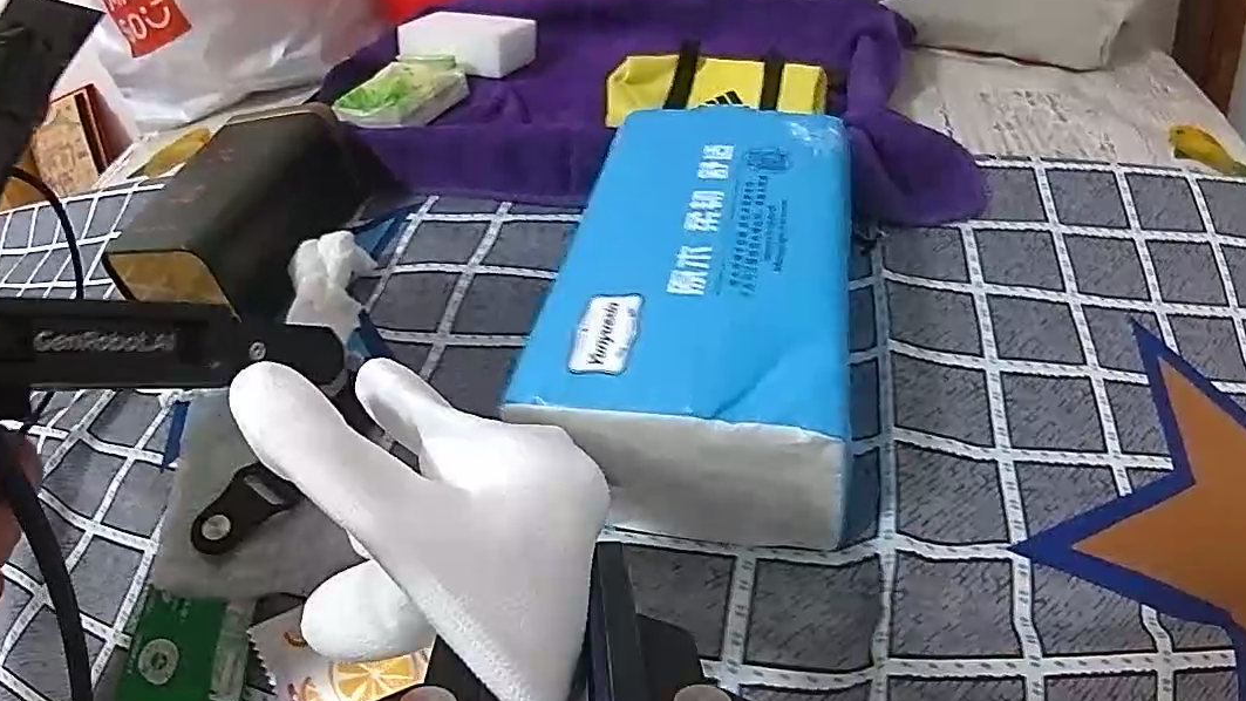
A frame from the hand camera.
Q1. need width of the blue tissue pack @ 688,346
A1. roughly 8.4 cm

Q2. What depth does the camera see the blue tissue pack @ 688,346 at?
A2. roughly 17.9 cm

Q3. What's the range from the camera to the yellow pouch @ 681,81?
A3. roughly 34.9 cm

